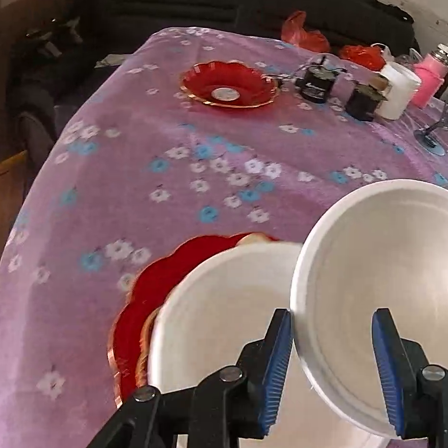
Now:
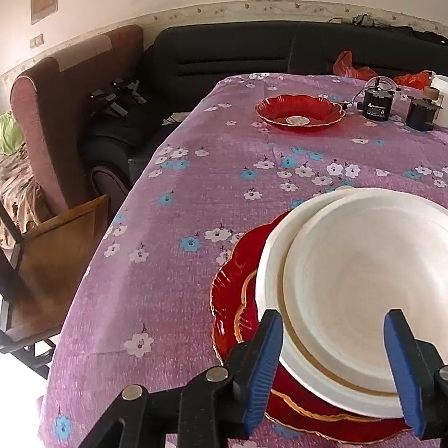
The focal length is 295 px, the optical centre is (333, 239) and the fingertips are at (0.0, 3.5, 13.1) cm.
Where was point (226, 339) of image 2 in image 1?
[127, 391]
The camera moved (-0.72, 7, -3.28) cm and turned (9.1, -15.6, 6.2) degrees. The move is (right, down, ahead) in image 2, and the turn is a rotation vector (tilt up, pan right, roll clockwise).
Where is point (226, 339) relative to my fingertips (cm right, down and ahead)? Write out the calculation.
Same point in image 1: (127, 391)
Lens distortion: too large to triangulate
Depth by eye ≈ 18.0 cm
Right of the camera ≈ -7.1 cm
Down from the camera ≈ 6.7 cm
From the fingertips = (right, down, depth) - fingertips = (-7.1, 6.7, 18.0) - (0.0, 3.5, 13.1) = (-7.1, 3.2, 4.9) cm
Between the fingers? no
